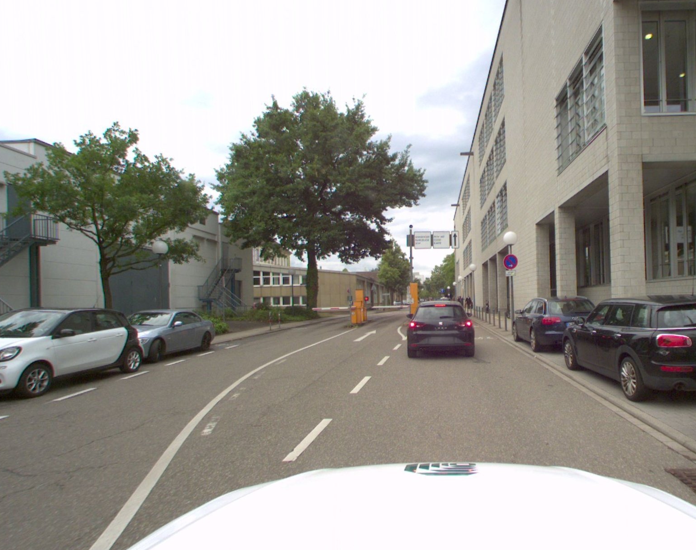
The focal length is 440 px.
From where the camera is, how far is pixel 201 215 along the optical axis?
21.8 meters

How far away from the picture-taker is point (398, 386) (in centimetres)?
749

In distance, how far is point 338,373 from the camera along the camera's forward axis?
29.9 feet

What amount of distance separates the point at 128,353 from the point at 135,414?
4943 millimetres

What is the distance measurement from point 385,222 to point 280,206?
8.16 metres

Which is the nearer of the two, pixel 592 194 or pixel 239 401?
pixel 239 401

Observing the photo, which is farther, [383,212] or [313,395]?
[383,212]

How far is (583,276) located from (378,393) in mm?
17549

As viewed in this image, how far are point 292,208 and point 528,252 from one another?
18694 millimetres

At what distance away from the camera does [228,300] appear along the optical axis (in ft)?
130

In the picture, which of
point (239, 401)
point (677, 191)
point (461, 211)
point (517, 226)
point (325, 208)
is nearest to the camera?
point (239, 401)

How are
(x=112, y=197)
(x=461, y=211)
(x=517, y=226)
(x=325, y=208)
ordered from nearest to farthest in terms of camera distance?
(x=112, y=197)
(x=517, y=226)
(x=325, y=208)
(x=461, y=211)

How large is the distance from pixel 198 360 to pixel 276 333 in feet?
33.6

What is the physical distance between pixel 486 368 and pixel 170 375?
23.1ft

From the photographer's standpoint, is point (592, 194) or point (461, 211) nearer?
point (592, 194)

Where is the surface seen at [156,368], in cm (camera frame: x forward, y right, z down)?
(1213, -464, 235)

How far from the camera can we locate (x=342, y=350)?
527 inches

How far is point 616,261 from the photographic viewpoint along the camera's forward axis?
34.3 ft

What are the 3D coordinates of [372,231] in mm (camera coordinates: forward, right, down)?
(39113, 2525, -3776)

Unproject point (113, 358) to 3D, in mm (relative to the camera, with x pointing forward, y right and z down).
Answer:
(10696, -4936, 1821)

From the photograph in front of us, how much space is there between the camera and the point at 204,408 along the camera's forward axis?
6.83 m

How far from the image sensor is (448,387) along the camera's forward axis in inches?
281

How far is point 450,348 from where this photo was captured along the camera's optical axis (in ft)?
33.1
